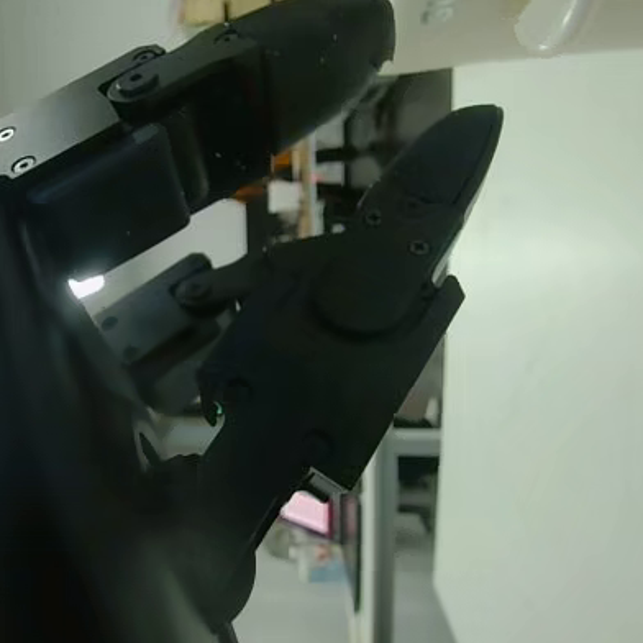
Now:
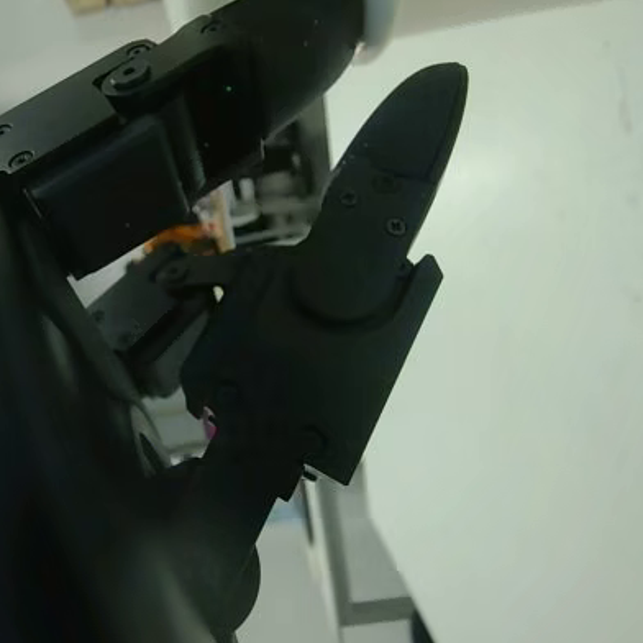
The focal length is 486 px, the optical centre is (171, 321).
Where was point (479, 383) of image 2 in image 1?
[591, 444]
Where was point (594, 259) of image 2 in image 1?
out of view
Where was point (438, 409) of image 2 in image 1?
[537, 472]
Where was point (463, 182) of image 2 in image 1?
[602, 231]
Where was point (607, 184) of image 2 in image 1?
out of view
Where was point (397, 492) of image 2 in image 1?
[471, 562]
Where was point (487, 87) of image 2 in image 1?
[642, 136]
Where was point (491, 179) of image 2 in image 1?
[635, 228]
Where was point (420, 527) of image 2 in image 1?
[493, 602]
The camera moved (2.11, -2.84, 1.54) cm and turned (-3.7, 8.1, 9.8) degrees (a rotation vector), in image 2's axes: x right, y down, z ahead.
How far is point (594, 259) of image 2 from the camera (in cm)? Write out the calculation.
Match in image 1: out of view, so can't triangulate
Estimated depth: about 22.1 cm
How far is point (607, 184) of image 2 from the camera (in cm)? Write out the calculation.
Match in image 1: out of view, so can't triangulate
Estimated depth: about 20.5 cm
